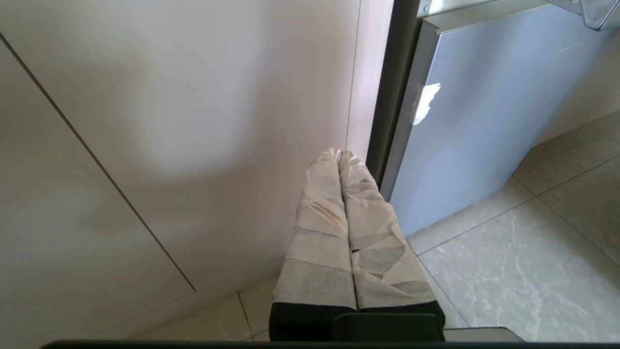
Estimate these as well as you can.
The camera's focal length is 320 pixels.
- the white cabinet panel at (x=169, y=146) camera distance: 0.549 meters
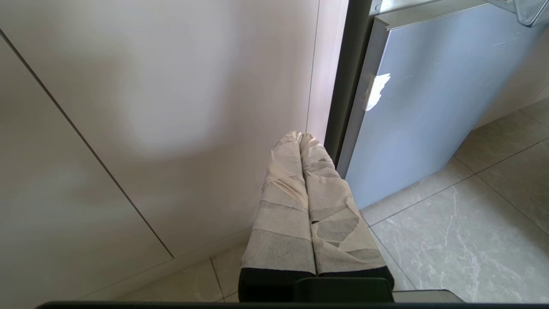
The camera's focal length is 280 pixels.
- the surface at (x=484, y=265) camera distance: 1.005 meters
